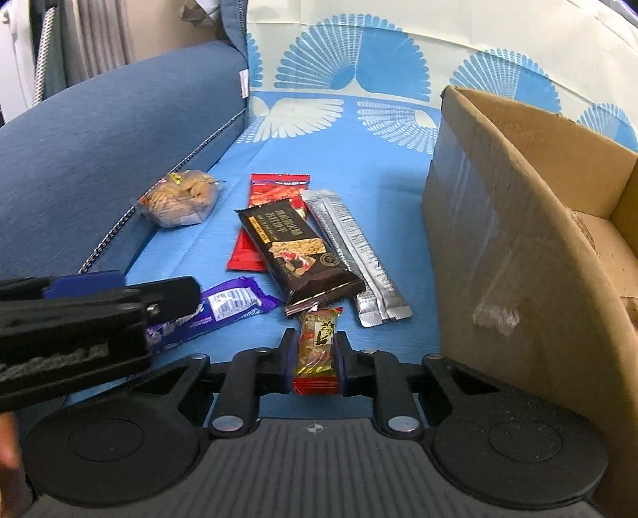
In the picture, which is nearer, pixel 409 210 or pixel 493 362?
pixel 493 362

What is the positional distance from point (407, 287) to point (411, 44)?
1.457 feet

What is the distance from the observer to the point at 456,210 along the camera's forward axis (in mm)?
180

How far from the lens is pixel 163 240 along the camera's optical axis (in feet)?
0.876

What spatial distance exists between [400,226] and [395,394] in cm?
22.1

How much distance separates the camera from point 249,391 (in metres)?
0.070

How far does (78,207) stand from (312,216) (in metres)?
0.206

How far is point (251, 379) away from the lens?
7.6 cm

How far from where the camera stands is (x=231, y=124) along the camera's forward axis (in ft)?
1.367

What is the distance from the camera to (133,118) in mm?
218

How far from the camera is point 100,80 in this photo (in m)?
0.206

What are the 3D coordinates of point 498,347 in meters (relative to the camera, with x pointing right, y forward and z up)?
(0.075, 0.104, -0.033)

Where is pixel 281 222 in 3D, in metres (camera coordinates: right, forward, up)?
(-0.028, 0.231, 0.035)

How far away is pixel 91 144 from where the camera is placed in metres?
0.175

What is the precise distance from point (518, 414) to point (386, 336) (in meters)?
0.138

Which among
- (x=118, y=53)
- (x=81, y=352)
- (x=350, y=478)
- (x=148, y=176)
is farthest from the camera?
(x=118, y=53)

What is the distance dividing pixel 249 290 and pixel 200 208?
4.67 inches

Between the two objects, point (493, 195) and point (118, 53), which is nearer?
point (493, 195)

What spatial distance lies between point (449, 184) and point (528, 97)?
1.450 ft

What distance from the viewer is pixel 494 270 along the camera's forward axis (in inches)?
4.63

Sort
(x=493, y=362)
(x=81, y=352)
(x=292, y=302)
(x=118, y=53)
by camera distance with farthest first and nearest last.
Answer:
(x=118, y=53) > (x=292, y=302) > (x=493, y=362) > (x=81, y=352)

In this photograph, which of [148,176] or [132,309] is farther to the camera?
[148,176]

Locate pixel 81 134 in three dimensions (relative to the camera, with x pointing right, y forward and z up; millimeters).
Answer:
(-191, 166, 108)
